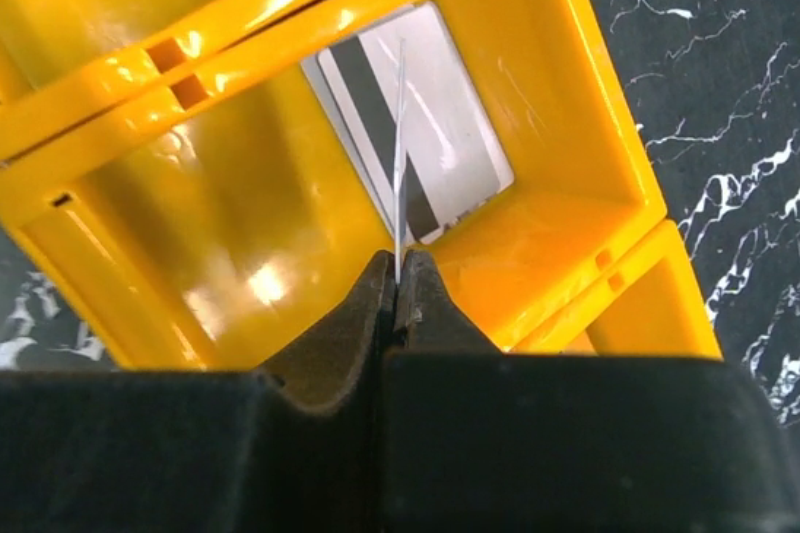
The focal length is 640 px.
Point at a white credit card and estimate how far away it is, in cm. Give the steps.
Pixel: (460, 171)
Opposite edges: (351, 159), (477, 93)
Apparent size = √((477 - 351)² + (159 - 93)²) = 142 px
True size ≈ 6.1 cm
Depth = focal length · true size / apparent size = 640 · 6.1 / 142 = 27.5 cm
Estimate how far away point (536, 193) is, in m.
0.268
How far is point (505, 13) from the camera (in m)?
0.223
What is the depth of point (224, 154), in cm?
22.8
